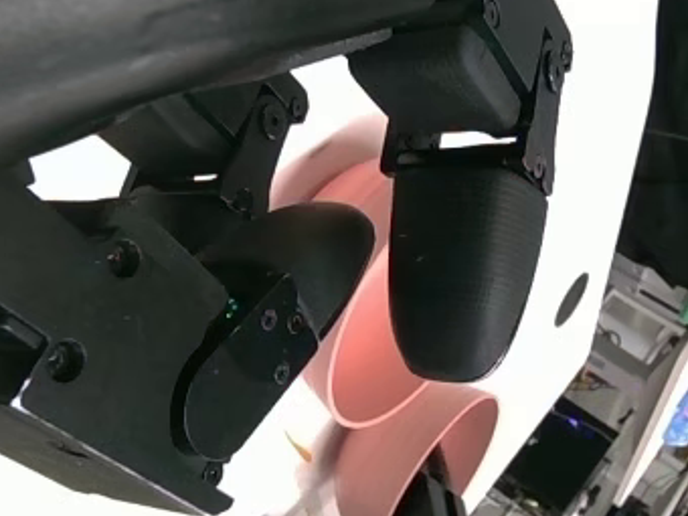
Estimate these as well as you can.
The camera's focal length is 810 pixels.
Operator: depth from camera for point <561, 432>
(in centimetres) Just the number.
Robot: 349.6
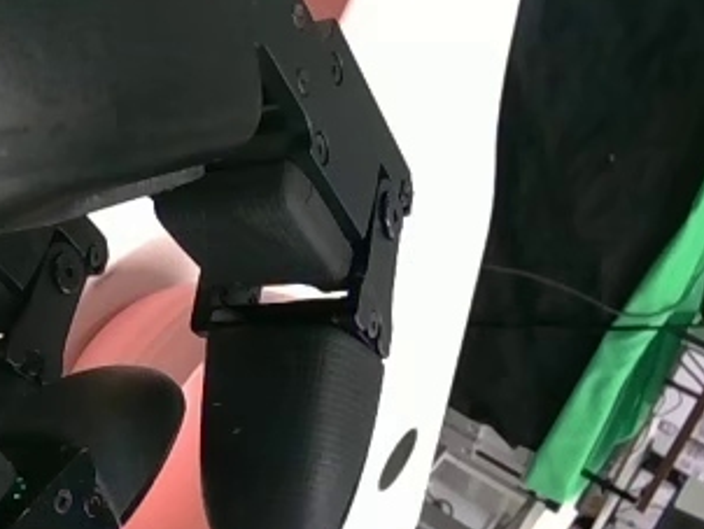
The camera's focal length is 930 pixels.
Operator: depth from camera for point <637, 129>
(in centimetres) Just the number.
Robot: 91.2
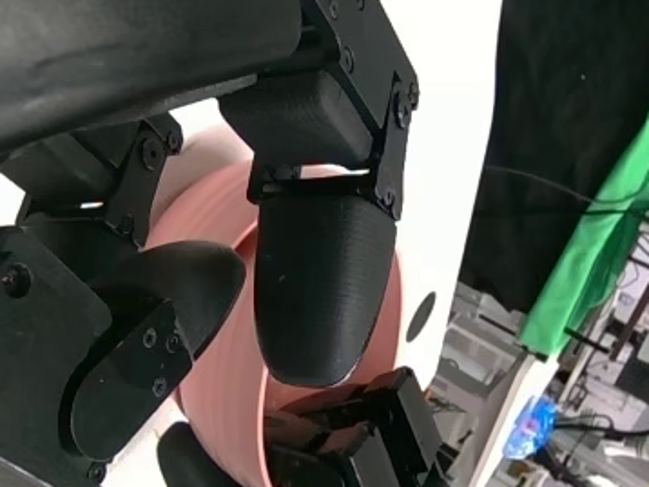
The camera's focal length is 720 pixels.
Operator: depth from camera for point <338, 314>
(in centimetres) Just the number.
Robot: 13.1
